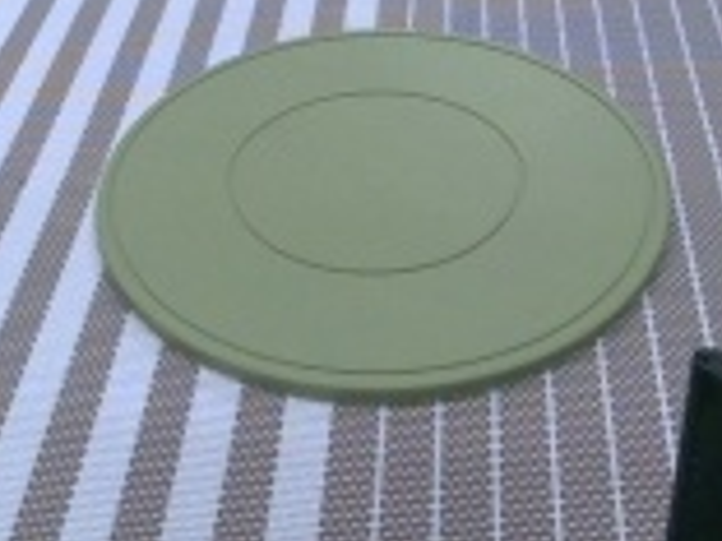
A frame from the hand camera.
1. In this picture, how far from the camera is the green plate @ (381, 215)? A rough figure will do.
I'd say 284 mm.
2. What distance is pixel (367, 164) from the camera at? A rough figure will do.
Roughly 300 mm from the viewpoint.
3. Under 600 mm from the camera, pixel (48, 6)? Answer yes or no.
yes
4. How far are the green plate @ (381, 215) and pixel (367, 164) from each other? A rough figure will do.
About 23 mm, straight-line.
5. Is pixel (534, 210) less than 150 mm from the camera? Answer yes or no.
no
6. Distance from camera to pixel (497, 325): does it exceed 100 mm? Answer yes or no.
yes
